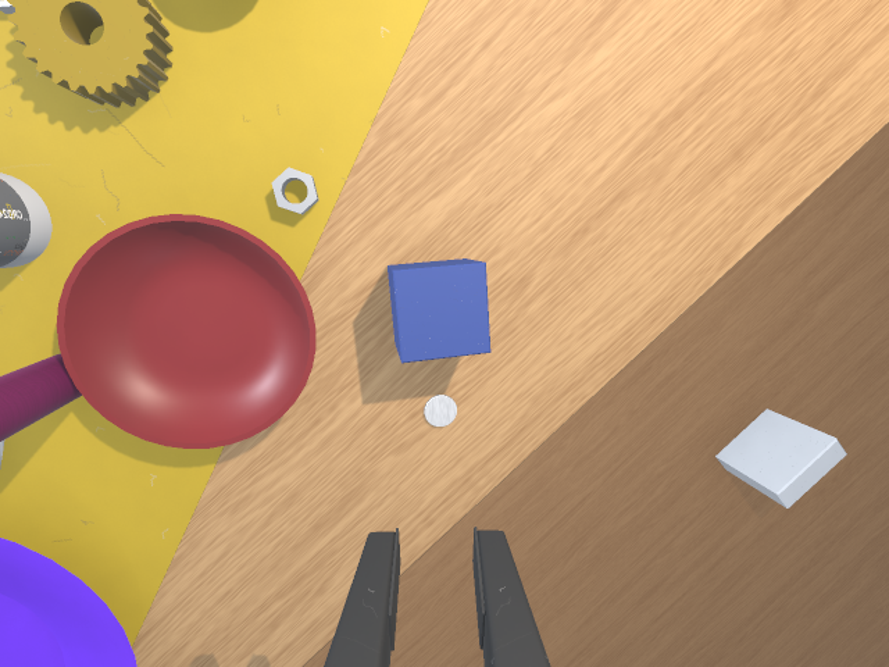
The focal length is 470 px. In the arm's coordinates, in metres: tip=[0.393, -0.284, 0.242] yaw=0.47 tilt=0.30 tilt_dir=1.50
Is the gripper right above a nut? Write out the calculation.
Nut: pixel (288, 178)
Where the gripper would land: (391, 364)
Offset right in the image ≈ -0.049 m
Offset up in the image ≈ 0.099 m
Image right, in the arm's axes = (cos(yaw), sin(yaw)) = (cos(0.47), sin(0.47)) = (0.892, 0.453)
Image up, in the arm's axes = (-sin(yaw), cos(yaw)) = (-0.453, 0.892)
Move = offset right × image right + offset up × image up = -0.049 × (0.892, 0.453) + 0.099 × (-0.453, 0.892) = (-0.089, 0.066) m
Target = tip + move = (0.393, -0.284) + (-0.089, 0.066) = (0.304, -0.218) m
Length of the move = √((-0.089)² + 0.066²) = 0.111 m
Lined up (within 0.02 m)? 0.111 ≥ 0.02, so no
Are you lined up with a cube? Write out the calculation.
Cube: pixel (439, 309)
Where the gripper would land: (391, 364)
Offset right in the image ≈ 0.020 m
Offset up in the image ≈ 0.038 m
Image right, in the arm's axes = (cos(yaw), sin(yaw)) = (cos(0.47), sin(0.47)) = (0.892, 0.453)
Image up, in the arm's axes = (-sin(yaw), cos(yaw)) = (-0.453, 0.892)
Move = offset right × image right + offset up × image up = 0.020 × (0.892, 0.453) + 0.038 × (-0.453, 0.892) = (0.001, 0.043) m
Target = tip + move = (0.393, -0.284) + (0.001, 0.043) = (0.394, -0.241) m
Length of the move = √(0.001² + 0.043²) = 0.043 m
Lined up (within 0.02 m)? 0.043 ≥ 0.02, so no
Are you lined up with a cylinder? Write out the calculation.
Cylinder: pixel (34, 393)
Where the gripper would land: (391, 364)
Offset right in the image ≈ -0.152 m
Offset up in the image ≈ 0.006 m, ignoring height (the point only appears below the landing spot because of the viewpoint)
Image right, in the arm's axes = (cos(yaw), sin(yaw)) = (cos(0.47), sin(0.47)) = (0.892, 0.453)
Image up, in the arm's axes = (-sin(yaw), cos(yaw)) = (-0.453, 0.892)
Move = offset right × image right + offset up × image up = -0.152 × (0.892, 0.453) + 0.006 × (-0.453, 0.892) = (-0.138, -0.064) m
Target = tip + move = (0.393, -0.284) + (-0.138, -0.064) = (0.255, -0.348) m
Length of the move = √((-0.138)² + (-0.064)²) = 0.152 m
Lined up (within 0.02 m)? 0.152 ≥ 0.02, so no
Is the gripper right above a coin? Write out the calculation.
Coin: pixel (441, 410)
Where the gripper would land: (391, 364)
Offset right in the image ≈ 0.028 m
Offset up in the image ≈ -0.029 m
Image right, in the arm's axes = (cos(yaw), sin(yaw)) = (cos(0.47), sin(0.47)) = (0.892, 0.453)
Image up, in the arm's axes = (-sin(yaw), cos(yaw)) = (-0.453, 0.892)
Move = offset right × image right + offset up × image up = 0.028 × (0.892, 0.453) + (-0.029) × (-0.453, 0.892) = (0.038, -0.013) m
Target = tip + move = (0.393, -0.284) + (0.038, -0.013) = (0.431, -0.297) m
Length of the move = √(0.038² + (-0.013)²) = 0.040 m
Lined up (within 0.02 m)? 0.040 ≥ 0.02, so no
